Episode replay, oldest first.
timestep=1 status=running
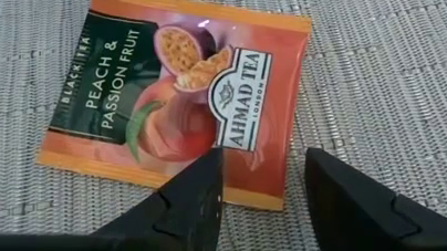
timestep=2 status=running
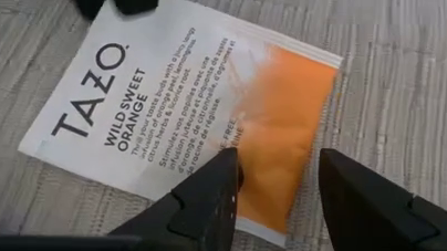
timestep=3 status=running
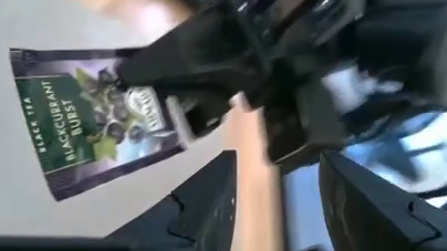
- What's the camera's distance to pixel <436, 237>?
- The scene depth at pixel <436, 237> is 5.8 cm.
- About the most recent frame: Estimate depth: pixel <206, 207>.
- Pixel <206, 207> has a depth from the camera of 6.9 cm.
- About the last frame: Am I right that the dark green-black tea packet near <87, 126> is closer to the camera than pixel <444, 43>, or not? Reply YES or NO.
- YES
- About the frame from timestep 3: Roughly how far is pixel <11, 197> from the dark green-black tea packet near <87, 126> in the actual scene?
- Pixel <11, 197> and the dark green-black tea packet near <87, 126> sit about 15.7 cm from each other.
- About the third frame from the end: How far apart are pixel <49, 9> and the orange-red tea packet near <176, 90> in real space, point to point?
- The distance of pixel <49, 9> from the orange-red tea packet near <176, 90> is about 6.2 cm.
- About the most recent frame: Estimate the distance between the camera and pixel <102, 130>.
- The range from the camera to pixel <102, 130> is 17.2 cm.
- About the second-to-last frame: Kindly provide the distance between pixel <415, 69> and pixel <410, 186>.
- Pixel <415, 69> and pixel <410, 186> sit about 4.0 cm from each other.
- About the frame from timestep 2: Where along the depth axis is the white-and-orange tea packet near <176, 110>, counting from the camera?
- Along the camera's viewing axis, the white-and-orange tea packet near <176, 110> is 10.5 cm out.
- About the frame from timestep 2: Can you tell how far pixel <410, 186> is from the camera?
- The depth of pixel <410, 186> is 10.6 cm.
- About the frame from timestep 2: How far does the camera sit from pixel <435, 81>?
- Pixel <435, 81> has a depth from the camera of 11.6 cm.
